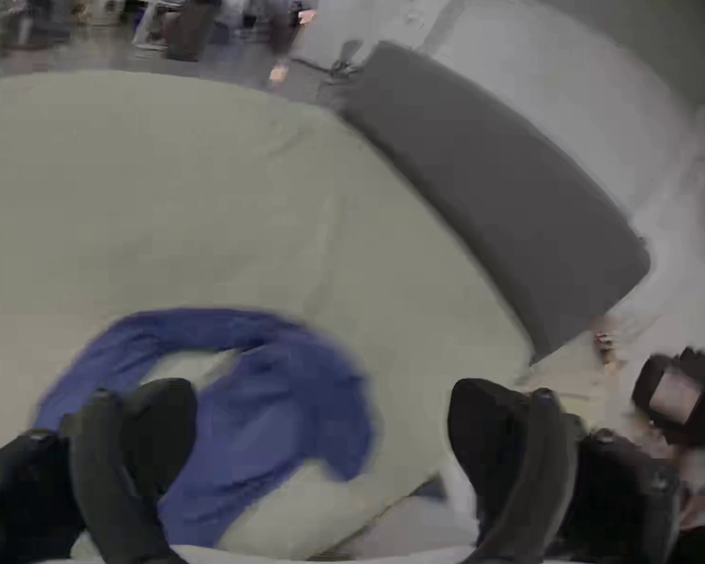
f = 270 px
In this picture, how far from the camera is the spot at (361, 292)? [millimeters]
524 mm
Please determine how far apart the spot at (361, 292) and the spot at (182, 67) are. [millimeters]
3476 mm
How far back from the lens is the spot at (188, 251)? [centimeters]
36 cm
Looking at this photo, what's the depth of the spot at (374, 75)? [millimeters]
1038 mm
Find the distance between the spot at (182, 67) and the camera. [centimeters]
197 cm
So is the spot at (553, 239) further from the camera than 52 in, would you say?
no
